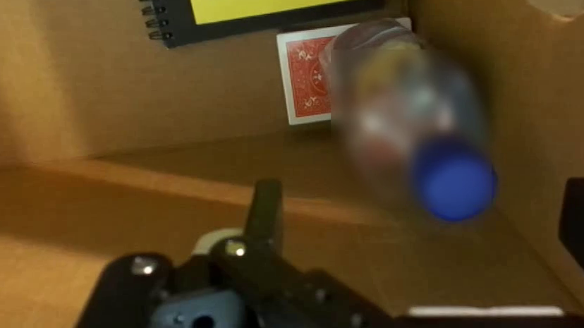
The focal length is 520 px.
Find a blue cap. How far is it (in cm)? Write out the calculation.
Location: (455, 181)
Edges: (416, 156), (487, 206)
Size in pixels = √((487 - 416)² + (206 - 156)²) = 87 px
True size ≈ 3.2 cm
Depth = focal length × true size / size in pixels = 520 × 3.2 / 87 = 19.1 cm
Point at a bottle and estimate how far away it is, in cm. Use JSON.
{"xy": [408, 112], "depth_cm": 22.7}
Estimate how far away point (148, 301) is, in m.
0.097
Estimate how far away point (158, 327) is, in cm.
10.0
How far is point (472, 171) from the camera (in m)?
0.189
